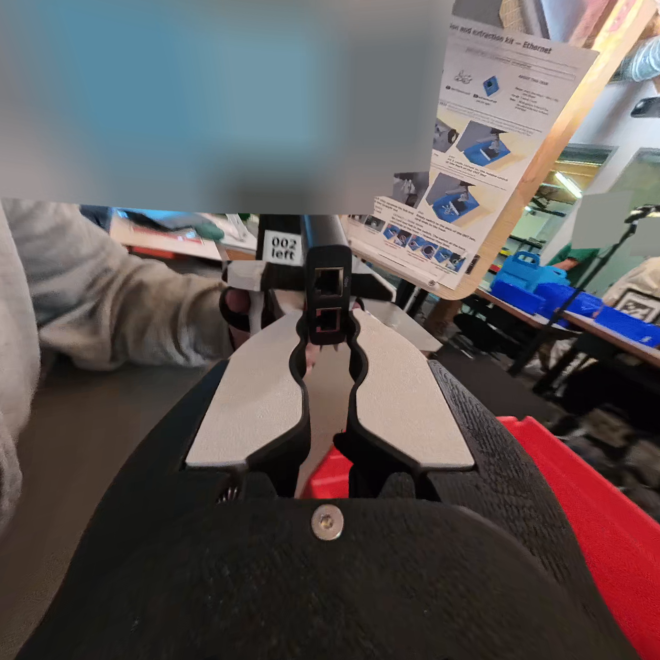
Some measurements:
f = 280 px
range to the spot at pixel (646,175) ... 2869 mm
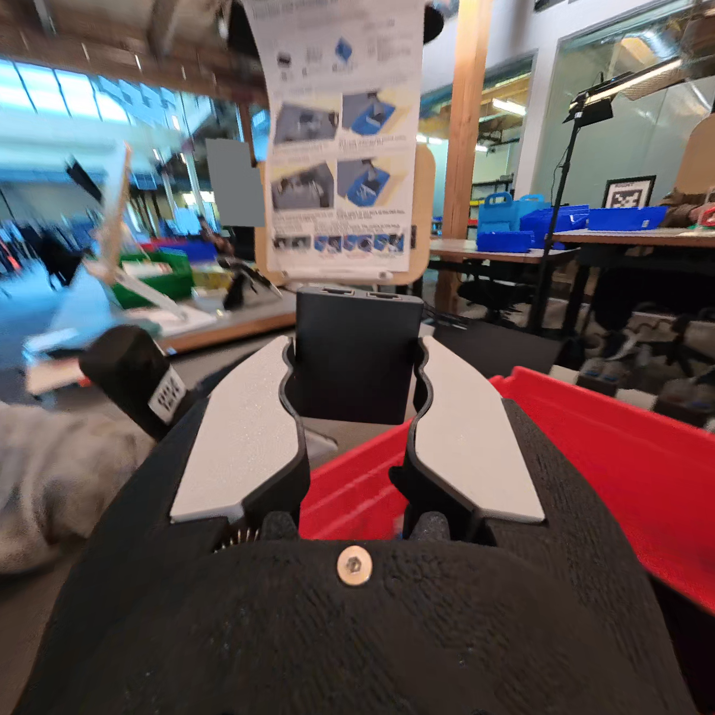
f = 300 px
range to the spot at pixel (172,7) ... 3392 mm
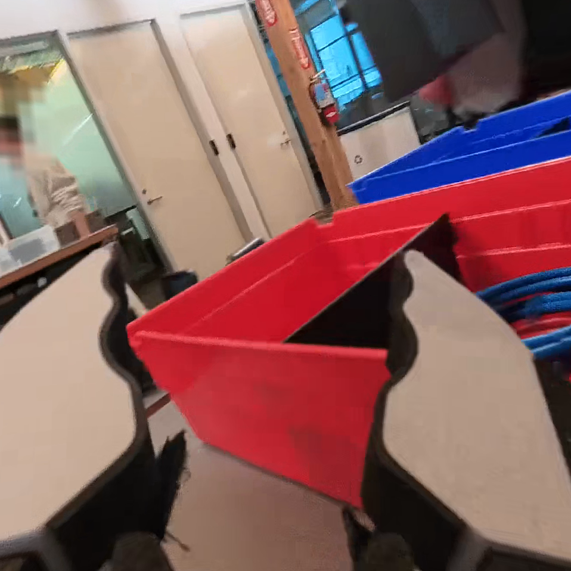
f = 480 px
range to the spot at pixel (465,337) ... 97 mm
